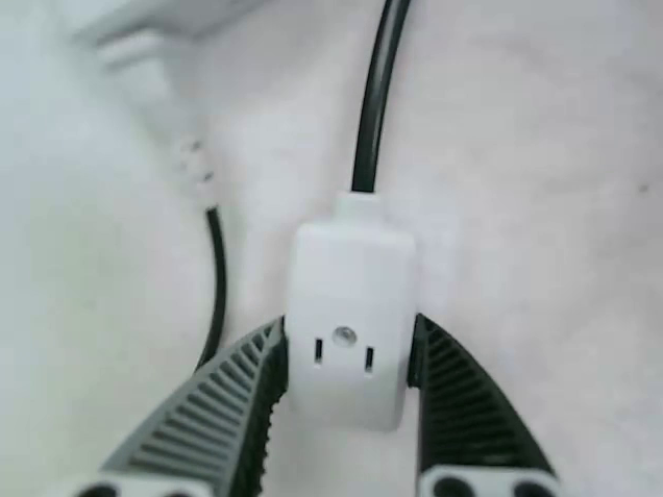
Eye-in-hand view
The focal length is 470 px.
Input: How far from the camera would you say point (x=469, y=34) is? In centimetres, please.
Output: 10.3 cm
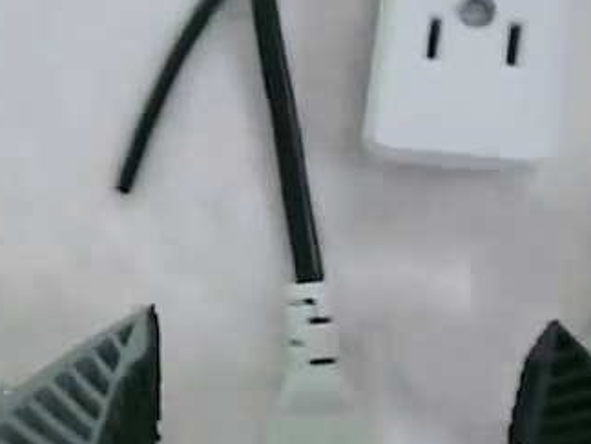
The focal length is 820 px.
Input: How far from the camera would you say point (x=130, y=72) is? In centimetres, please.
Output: 16.4 cm
